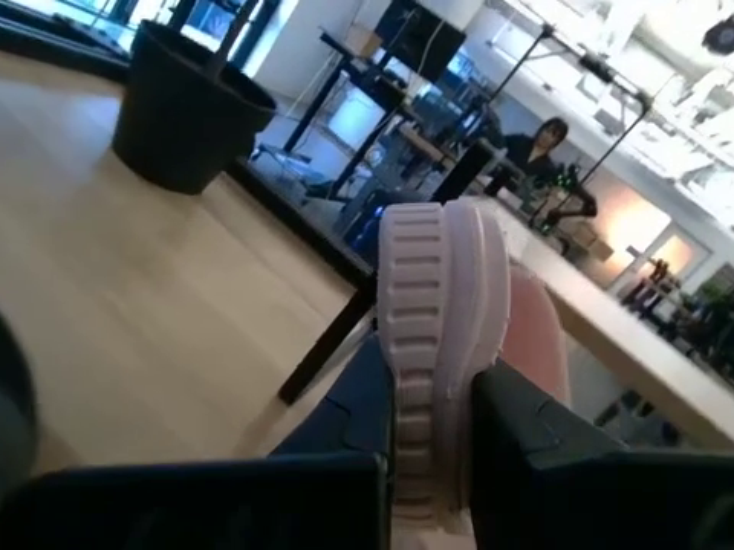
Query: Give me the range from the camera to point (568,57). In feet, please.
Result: Around 11.6 ft.
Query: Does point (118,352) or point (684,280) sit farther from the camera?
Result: Point (684,280).
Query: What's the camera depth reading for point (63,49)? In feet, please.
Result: Around 1.5 ft.
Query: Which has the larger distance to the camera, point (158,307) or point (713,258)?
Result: Point (713,258).
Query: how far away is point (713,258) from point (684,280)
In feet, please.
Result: Around 0.8 ft.
